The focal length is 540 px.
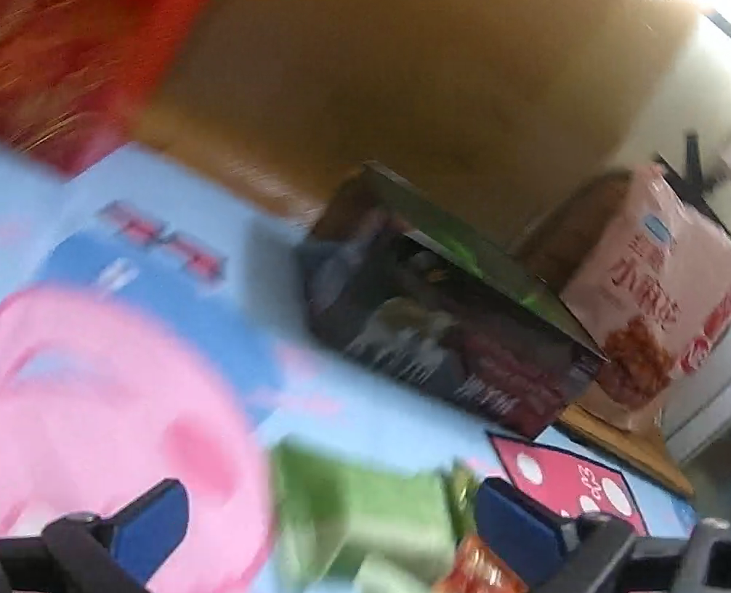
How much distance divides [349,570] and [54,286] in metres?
0.170

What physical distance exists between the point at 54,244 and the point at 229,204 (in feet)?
0.550

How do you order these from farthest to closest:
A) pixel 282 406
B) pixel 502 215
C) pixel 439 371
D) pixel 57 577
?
pixel 502 215 → pixel 439 371 → pixel 282 406 → pixel 57 577

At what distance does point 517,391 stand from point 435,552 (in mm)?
171

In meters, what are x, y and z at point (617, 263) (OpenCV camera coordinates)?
(0.235, -0.036, 0.468)

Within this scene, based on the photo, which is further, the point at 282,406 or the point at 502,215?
the point at 502,215

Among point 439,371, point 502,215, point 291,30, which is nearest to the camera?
point 439,371

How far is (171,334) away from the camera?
232mm

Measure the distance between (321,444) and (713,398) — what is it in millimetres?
694

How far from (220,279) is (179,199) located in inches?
3.22

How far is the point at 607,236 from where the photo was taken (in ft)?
1.587

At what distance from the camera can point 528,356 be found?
33.5 cm

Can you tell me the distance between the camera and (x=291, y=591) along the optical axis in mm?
166

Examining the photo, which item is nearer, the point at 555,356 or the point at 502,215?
the point at 555,356

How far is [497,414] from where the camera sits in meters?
0.358

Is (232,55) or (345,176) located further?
(345,176)

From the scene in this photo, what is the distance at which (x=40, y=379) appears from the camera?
0.167m

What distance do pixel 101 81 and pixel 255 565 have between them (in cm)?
25.2

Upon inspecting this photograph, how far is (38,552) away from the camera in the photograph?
0.073 m

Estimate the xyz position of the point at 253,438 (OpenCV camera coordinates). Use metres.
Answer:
(-0.046, 0.058, 0.214)

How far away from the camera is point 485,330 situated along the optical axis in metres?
0.317

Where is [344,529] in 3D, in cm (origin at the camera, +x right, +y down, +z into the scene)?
(-0.7, 8.4, 18.2)

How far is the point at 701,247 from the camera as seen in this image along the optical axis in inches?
18.63
